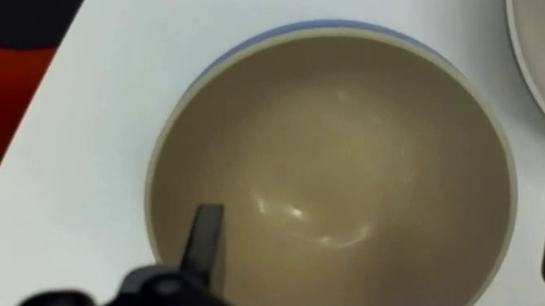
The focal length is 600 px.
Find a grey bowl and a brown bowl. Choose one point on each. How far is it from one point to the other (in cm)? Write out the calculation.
Grey bowl: pixel (323, 31), depth: about 22.2 cm
Brown bowl: pixel (338, 140), depth: about 30.2 cm
Gap across the image: about 4.1 cm
Depth gap = 30.2 - 22.2 = 8.0 cm
Straight-line distance = sqrt(gap across the image^2 + depth gap^2) = sqrt(4.1^2 + 8.0^2) = 9.0 cm
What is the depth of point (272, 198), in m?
0.314
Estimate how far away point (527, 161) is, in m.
0.330
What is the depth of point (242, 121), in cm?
28.6
